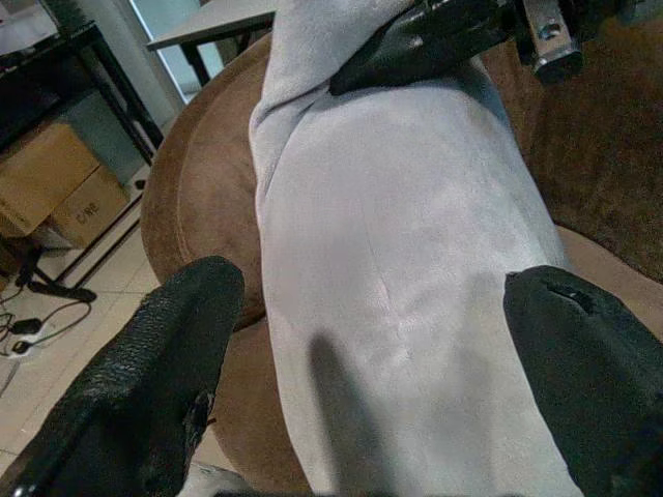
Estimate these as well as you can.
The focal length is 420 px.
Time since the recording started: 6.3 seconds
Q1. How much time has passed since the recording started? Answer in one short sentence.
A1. 6.3 seconds have passed since the recording started.

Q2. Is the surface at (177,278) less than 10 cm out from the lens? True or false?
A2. true

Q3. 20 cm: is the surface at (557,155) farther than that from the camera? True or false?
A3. true

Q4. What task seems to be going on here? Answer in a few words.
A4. Handling a soft grey item

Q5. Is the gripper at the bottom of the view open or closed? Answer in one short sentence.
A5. The gripper is open.

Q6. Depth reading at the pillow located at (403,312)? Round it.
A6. Roughly 15 cm.

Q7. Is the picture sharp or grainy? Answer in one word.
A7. Grainy

